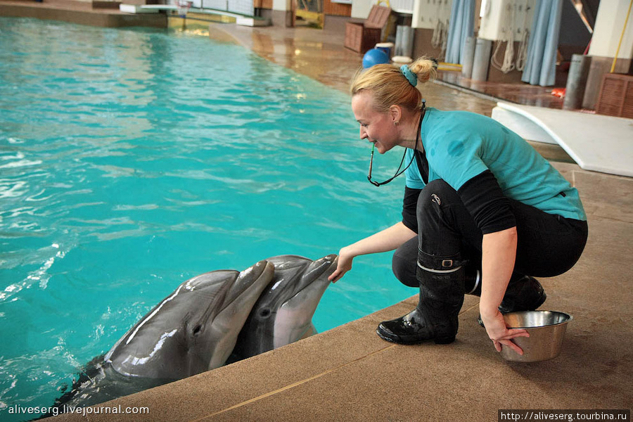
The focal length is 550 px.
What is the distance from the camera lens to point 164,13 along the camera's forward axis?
74.7 ft

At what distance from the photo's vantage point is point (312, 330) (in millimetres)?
2705

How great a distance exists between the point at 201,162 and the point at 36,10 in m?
17.7

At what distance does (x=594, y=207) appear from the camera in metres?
3.78

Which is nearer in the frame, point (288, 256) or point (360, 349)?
point (360, 349)

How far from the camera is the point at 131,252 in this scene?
15.0 ft

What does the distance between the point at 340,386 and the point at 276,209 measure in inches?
140

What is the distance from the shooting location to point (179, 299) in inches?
93.9

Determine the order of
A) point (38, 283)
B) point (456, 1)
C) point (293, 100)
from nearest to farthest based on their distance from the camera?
point (38, 283)
point (293, 100)
point (456, 1)

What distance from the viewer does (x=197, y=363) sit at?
2342 mm

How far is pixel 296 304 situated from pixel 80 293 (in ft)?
7.58

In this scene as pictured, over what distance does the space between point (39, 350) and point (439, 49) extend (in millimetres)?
13204

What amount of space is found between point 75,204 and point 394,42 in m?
14.0

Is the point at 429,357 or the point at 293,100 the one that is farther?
the point at 293,100

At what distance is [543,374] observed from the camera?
204 centimetres

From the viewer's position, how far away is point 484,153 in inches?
75.0

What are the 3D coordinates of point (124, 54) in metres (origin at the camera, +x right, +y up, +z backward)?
(-4.81, 3.91, -13.64)

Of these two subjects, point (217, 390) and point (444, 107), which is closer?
point (217, 390)

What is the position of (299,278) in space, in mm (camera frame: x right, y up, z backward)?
(-75, -307, -2467)

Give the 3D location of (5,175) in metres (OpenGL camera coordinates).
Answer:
(-3.22, 0.37, -5.64)

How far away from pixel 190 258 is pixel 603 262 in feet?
10.1

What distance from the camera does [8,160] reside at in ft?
19.7

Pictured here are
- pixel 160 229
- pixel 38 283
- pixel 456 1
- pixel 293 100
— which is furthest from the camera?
pixel 456 1
